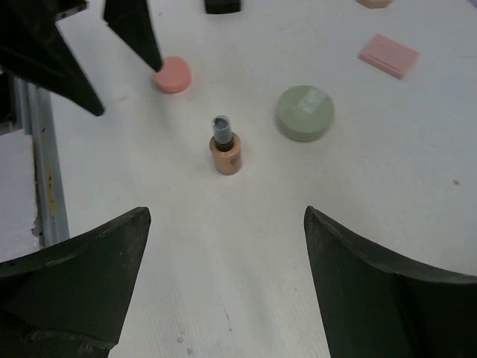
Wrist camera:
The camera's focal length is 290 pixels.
The real width of the pink disc is roughly 5.6 cm.
The camera sees the compact at a depth of 38.3 cm.
The bottle sits 33.3 cm from the camera.
The distance between the camera and the pink disc comes out to 43.3 cm.
